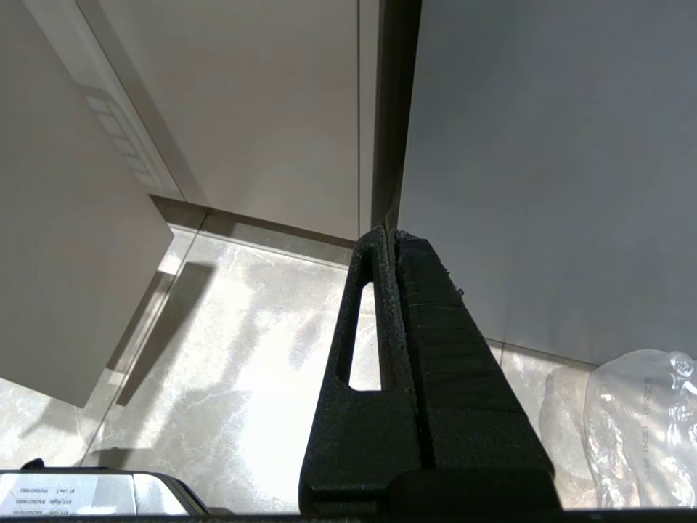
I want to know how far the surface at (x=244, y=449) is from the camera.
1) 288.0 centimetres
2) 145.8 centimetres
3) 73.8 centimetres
3
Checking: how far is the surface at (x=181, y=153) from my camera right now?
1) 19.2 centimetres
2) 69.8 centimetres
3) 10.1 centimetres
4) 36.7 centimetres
2
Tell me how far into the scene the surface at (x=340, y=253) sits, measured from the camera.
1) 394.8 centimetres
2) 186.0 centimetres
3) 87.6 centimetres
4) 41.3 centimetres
3
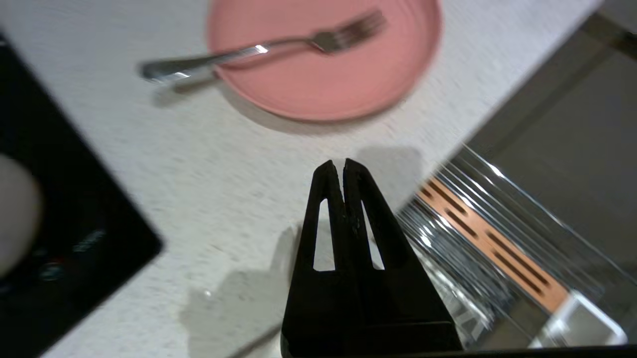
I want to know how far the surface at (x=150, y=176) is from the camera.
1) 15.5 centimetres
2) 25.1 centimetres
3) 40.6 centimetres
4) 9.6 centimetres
2
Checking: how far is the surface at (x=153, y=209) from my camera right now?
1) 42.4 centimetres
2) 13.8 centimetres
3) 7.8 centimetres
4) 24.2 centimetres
4
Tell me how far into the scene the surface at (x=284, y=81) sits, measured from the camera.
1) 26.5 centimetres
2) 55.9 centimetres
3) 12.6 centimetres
1
